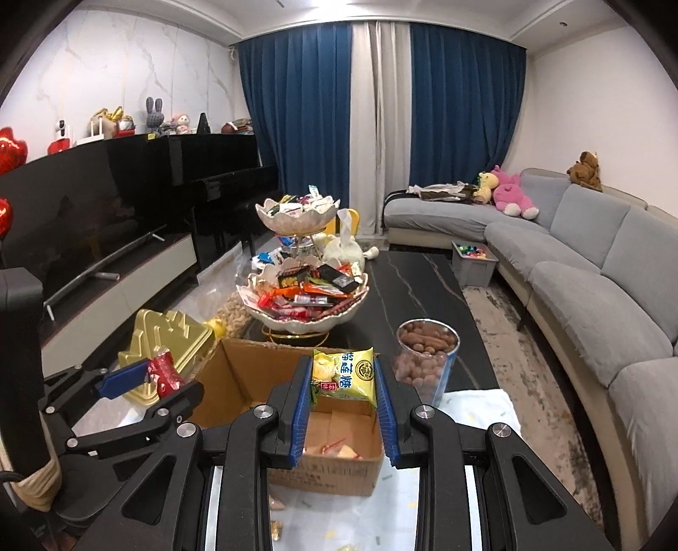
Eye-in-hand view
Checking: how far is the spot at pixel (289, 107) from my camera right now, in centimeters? about 207.4 cm
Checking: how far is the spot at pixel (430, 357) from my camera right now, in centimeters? about 33.0 cm
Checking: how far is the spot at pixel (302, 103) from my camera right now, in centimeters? about 202.9 cm
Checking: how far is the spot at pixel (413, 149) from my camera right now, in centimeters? about 220.6 cm
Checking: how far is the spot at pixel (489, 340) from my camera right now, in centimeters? about 112.6 cm
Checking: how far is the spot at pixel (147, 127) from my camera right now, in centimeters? about 116.8 cm
